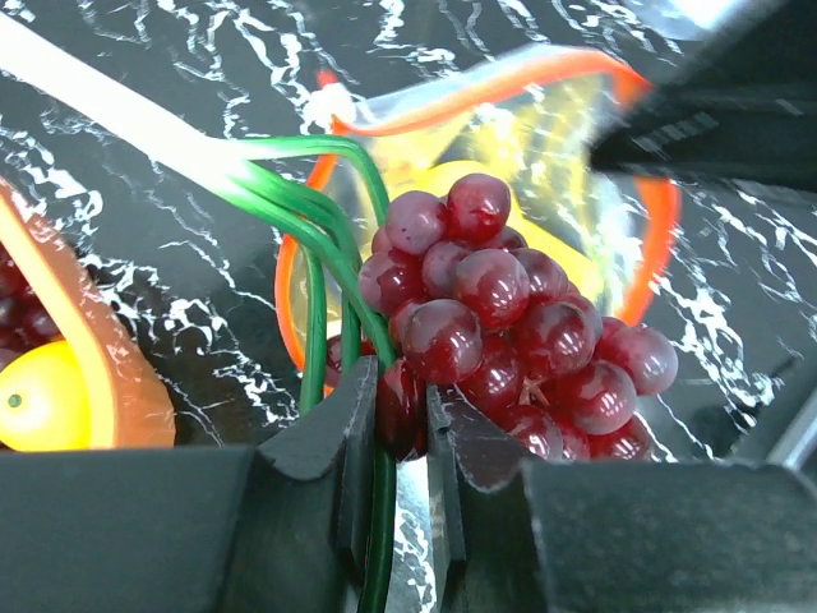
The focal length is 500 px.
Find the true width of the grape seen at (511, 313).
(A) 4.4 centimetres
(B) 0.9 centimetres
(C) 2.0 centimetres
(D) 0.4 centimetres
C

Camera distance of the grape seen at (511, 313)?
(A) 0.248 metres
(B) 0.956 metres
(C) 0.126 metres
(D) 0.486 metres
C

